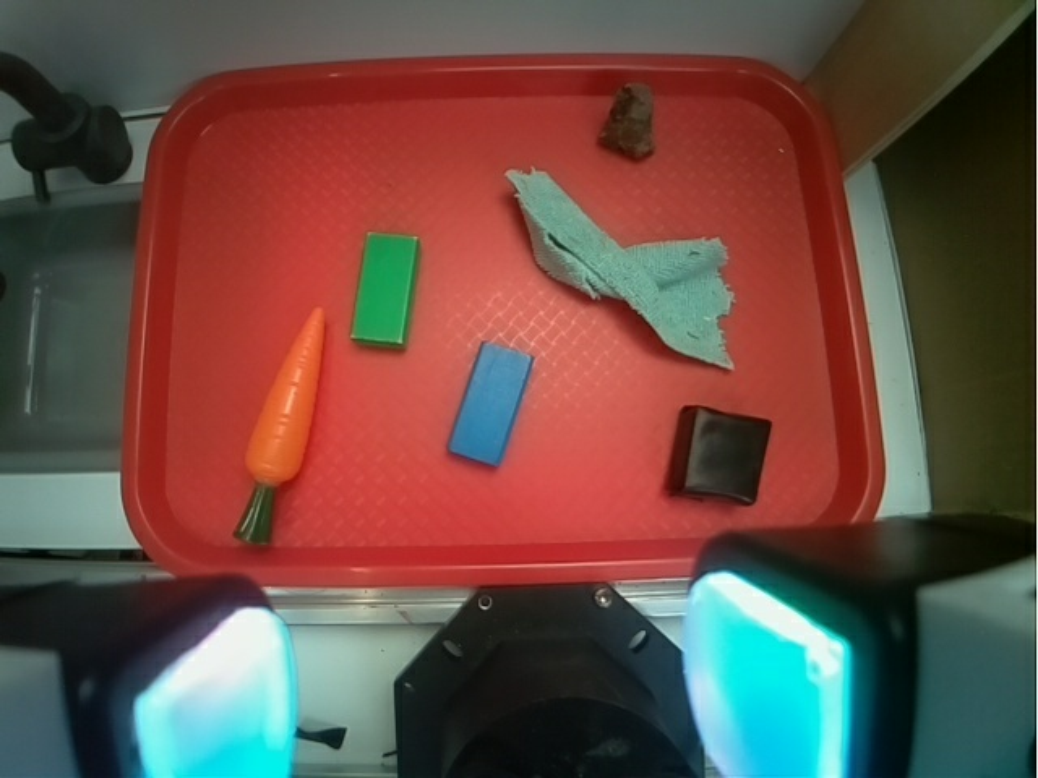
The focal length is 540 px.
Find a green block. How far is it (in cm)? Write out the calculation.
Position in the image: (386, 289)
Edges: (377, 346), (393, 235)
Size in pixels = √((393 - 377)² + (346 - 235)²) = 112 px
True size ≈ 6.2 cm
Depth = focal length · true size / size in pixels = 540 · 6.2 / 112 = 29.9 cm
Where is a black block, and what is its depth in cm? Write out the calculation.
Position in the image: (722, 454)
Edges: (674, 448), (763, 466)
Size in pixels = √((763 - 674)² + (466 - 448)²) = 91 px
True size ≈ 4.6 cm
Depth = focal length · true size / size in pixels = 540 · 4.6 / 91 = 27.3 cm
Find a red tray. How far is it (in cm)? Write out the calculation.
Position in the image: (485, 553)
Edges: (131, 331), (862, 312)
Size in pixels = √((862 - 131)² + (331 - 312)²) = 731 px
True size ≈ 41.4 cm
Depth = focal length · true size / size in pixels = 540 · 41.4 / 731 = 30.6 cm
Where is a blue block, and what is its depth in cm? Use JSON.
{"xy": [492, 402], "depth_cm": 28.3}
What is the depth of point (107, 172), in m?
0.306
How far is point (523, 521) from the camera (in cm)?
29.1
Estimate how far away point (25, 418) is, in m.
0.295
